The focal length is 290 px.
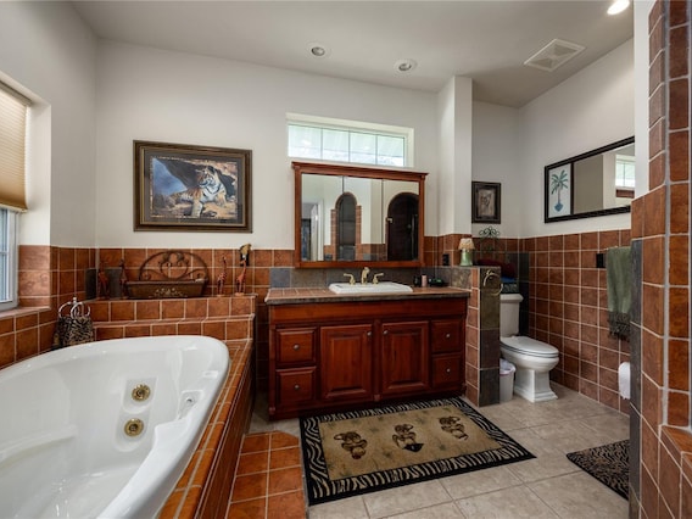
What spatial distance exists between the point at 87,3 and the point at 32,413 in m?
2.35

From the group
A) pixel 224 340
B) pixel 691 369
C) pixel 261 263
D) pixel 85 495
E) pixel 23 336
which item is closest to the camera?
pixel 691 369

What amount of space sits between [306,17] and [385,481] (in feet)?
9.15

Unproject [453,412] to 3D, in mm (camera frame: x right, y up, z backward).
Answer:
(778, -1096, -2058)

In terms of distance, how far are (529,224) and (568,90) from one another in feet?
3.95

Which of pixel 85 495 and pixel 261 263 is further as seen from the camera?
pixel 261 263

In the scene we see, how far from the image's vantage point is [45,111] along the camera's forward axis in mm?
1784

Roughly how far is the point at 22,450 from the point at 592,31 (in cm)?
389

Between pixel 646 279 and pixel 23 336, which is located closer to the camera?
pixel 646 279

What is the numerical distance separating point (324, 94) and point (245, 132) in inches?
30.3

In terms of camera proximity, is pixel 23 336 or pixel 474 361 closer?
pixel 23 336

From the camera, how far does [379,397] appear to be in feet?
7.00

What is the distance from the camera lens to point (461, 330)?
7.46 feet

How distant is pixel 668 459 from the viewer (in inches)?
32.1

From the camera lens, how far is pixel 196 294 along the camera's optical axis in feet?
7.35

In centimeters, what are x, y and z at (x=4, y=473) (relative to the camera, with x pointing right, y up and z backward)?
(-127, -80, -118)

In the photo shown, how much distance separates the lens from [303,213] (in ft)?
8.20

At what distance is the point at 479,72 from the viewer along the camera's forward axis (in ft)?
8.13

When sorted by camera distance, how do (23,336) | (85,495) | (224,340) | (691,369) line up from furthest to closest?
(224,340)
(23,336)
(85,495)
(691,369)

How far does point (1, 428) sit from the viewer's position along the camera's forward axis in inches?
48.0

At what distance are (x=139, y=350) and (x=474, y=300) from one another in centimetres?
218

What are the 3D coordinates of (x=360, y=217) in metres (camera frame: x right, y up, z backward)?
(0.13, 0.37, -2.59)
